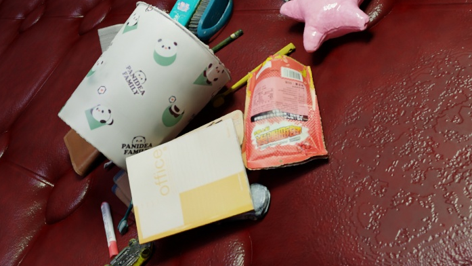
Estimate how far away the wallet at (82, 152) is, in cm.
134.6
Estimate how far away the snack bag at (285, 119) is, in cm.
99.1
